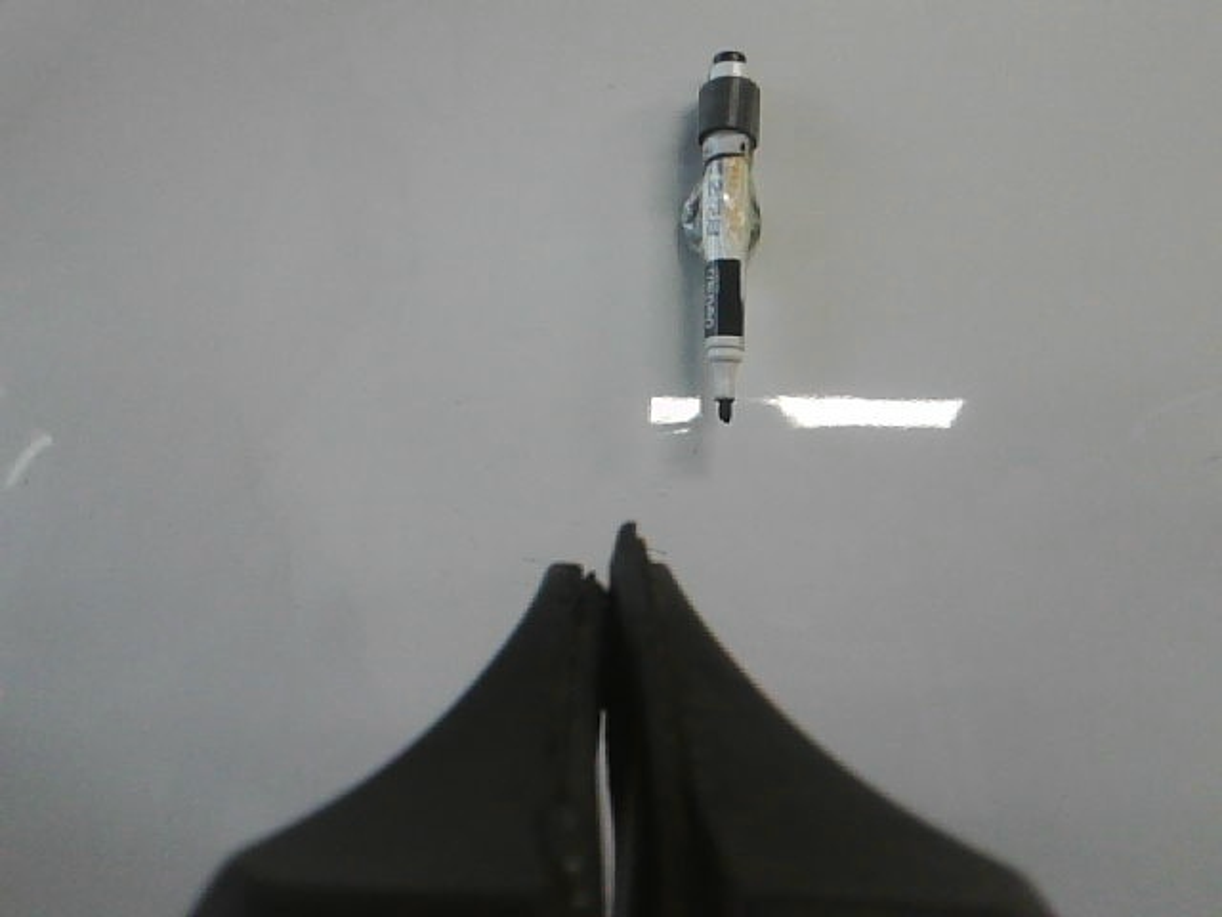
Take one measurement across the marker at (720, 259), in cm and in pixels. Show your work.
True size ≈ 13.7 cm
Endpoints: (720, 52), (720, 419)
Size in pixels = 419 − 52 = 367 px
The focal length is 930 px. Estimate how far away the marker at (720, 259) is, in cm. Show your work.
Depth = focal length × true size / size in pixels = 930 × 13.7 / 367 = 34.7 cm
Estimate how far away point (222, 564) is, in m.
0.35
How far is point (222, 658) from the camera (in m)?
0.35
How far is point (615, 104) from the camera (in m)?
0.37
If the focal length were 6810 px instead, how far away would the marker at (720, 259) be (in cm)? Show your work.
Depth = focal length × true size / size in pixels = 6810 × 13.7 / 367 = 254.2 cm
